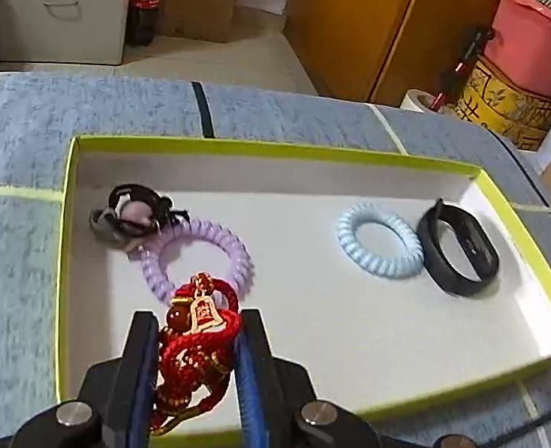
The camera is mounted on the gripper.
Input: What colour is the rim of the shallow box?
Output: Yellow-green
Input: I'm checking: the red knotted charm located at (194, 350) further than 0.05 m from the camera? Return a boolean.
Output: true
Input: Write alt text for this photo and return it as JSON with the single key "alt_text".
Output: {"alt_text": "A robot gripper holding a corded trinket over a shallow box containing coiled hair ties and bands"}
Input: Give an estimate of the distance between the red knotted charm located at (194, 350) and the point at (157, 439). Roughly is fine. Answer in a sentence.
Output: As the crow flies, the red knotted charm located at (194, 350) to the point at (157, 439) is 0.05 m.
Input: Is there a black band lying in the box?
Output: Yes, a black band is lying at the right side of the box.
